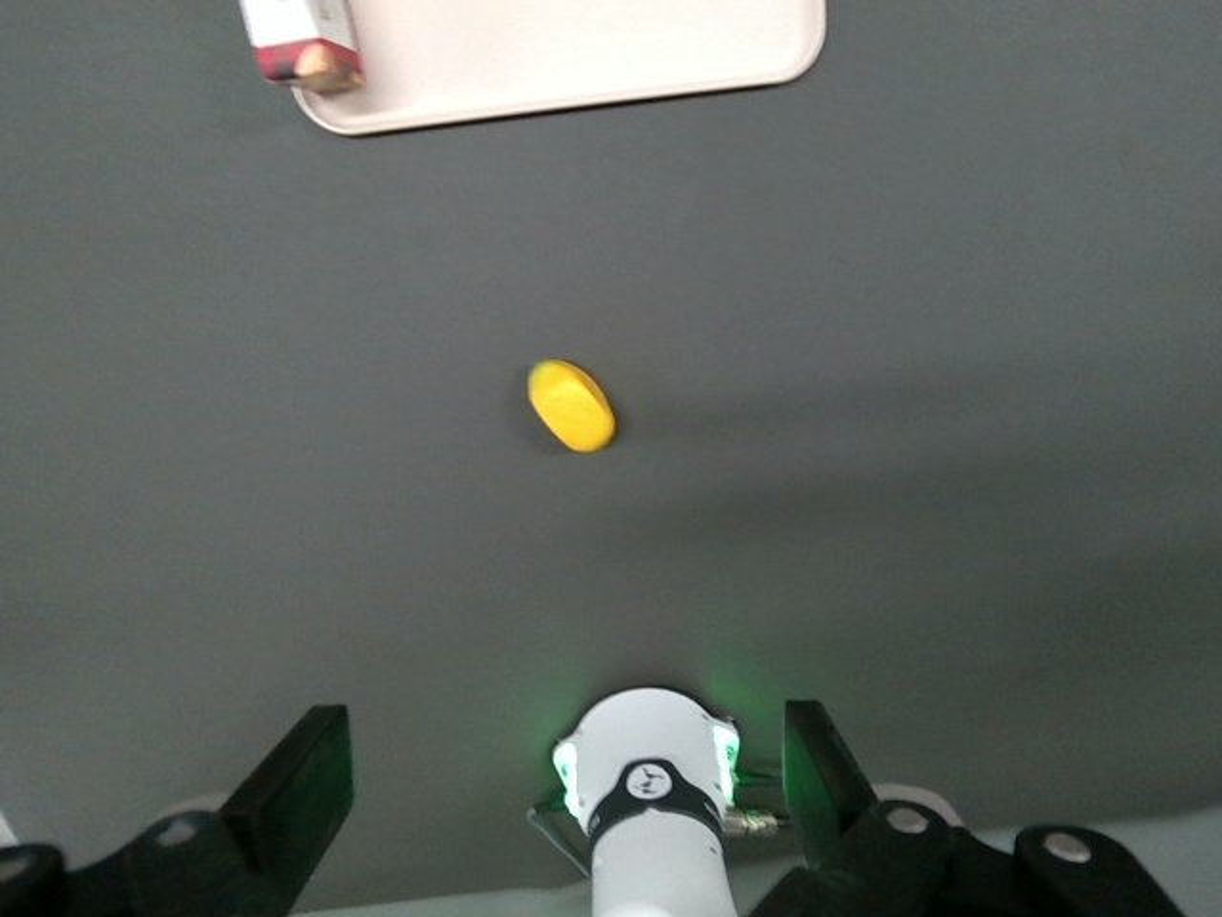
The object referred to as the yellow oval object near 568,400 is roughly 0.081 meters long.
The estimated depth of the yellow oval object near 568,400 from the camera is 0.571 meters.
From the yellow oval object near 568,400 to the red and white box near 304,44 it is 0.288 meters.
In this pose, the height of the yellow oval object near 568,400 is 0.036 meters.
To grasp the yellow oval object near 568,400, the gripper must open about 0.053 meters.
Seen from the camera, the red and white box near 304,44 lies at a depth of 0.464 meters.
